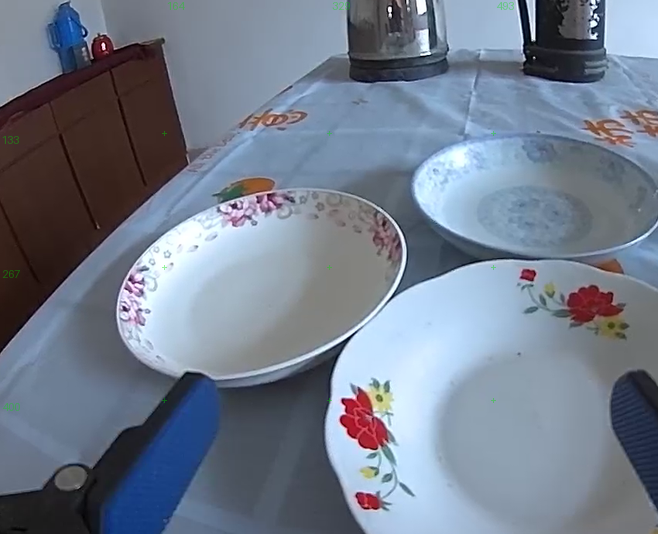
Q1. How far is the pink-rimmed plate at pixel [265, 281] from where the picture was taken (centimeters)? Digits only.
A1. 30.7

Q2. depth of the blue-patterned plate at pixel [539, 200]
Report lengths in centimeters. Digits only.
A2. 32.7

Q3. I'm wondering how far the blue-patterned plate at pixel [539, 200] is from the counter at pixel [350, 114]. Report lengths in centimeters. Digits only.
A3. 29.8

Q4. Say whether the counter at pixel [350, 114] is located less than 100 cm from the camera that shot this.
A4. yes

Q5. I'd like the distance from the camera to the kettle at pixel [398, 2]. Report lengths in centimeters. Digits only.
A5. 61.1

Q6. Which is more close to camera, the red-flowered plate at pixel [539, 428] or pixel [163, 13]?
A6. red-flowered plate at pixel [539, 428]

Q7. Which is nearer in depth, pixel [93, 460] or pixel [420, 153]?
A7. pixel [93, 460]

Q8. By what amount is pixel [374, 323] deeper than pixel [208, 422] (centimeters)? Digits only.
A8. 10.9

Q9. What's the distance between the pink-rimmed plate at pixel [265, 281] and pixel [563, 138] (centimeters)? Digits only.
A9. 26.5

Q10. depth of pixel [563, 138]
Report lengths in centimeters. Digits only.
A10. 34.9

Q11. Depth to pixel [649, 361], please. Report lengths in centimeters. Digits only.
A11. 18.4

